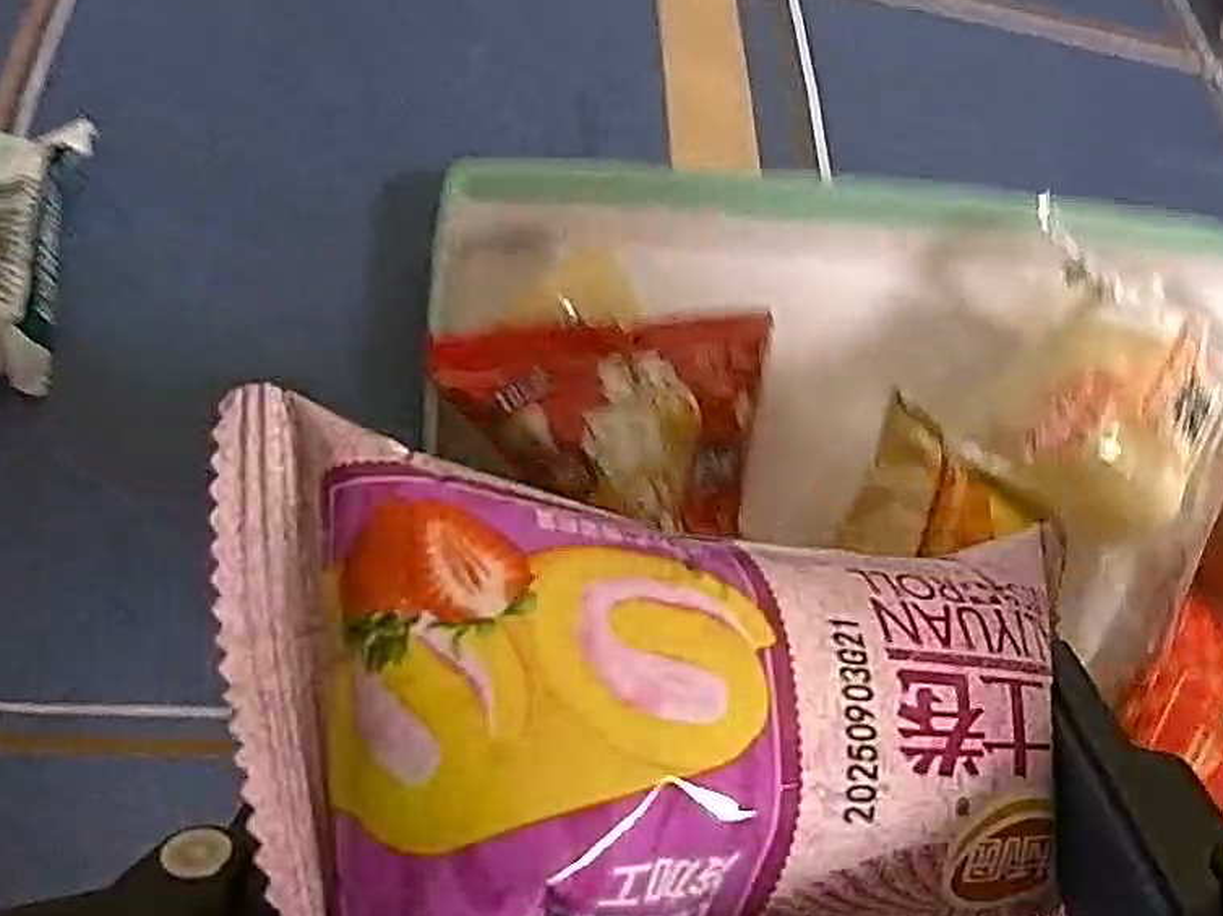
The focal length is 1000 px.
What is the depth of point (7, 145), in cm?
19.5
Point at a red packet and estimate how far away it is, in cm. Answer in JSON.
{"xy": [612, 417], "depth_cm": 17.9}
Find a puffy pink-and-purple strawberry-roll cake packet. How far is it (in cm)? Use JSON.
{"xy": [503, 709], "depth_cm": 7.4}
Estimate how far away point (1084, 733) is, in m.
0.091
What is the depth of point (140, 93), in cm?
24.0
